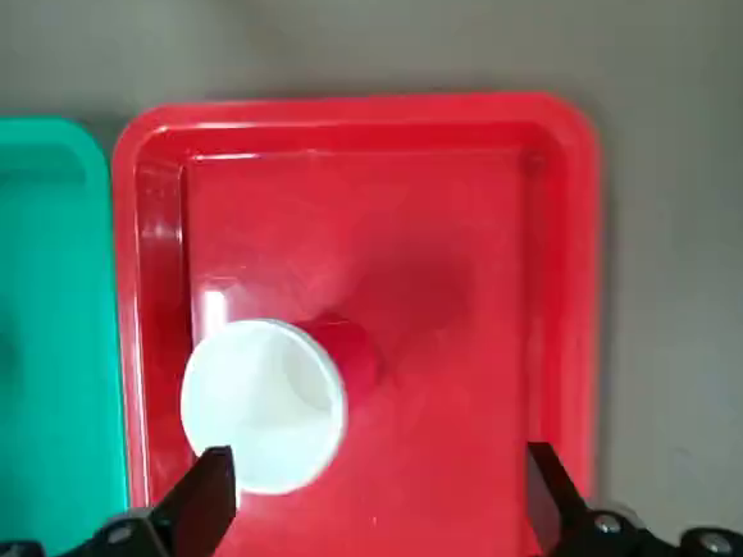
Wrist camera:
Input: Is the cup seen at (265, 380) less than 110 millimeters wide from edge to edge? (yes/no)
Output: Yes
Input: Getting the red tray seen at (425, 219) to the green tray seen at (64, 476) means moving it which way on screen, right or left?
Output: left
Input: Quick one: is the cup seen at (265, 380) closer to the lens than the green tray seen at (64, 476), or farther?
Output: closer
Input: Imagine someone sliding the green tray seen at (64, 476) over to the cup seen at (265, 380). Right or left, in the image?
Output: right
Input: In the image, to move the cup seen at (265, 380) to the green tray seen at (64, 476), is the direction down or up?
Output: down
